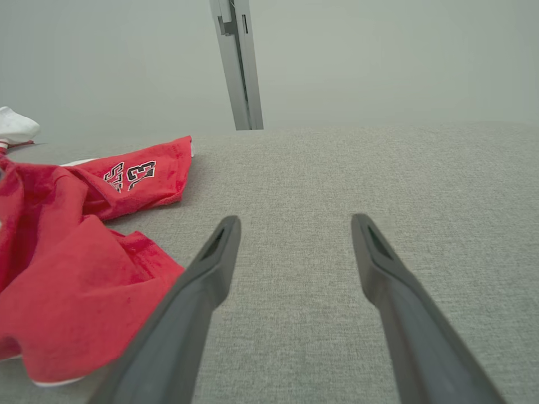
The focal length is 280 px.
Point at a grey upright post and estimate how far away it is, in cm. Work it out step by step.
Pixel: (237, 62)
Edges: (223, 66), (255, 62)
Apparent size = √((255 - 223)² + (66 - 62)²) = 32 px
Real size ≈ 7.9 cm
Distance = focal length × real size / apparent size = 280 × 7.9 / 32 = 69.1 cm
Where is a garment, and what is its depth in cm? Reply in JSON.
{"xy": [55, 280], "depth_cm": 14.4}
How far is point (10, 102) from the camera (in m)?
0.735
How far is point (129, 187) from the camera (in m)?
0.266
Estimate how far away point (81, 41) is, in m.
0.634
